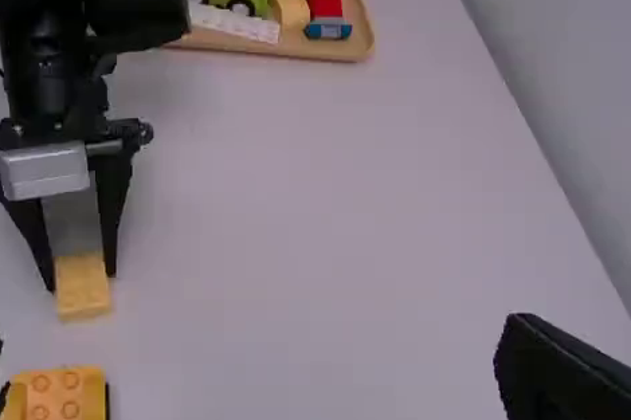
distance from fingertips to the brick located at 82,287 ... 269 millimeters
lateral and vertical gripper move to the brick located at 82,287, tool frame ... left 107 millimeters and down 151 millimeters
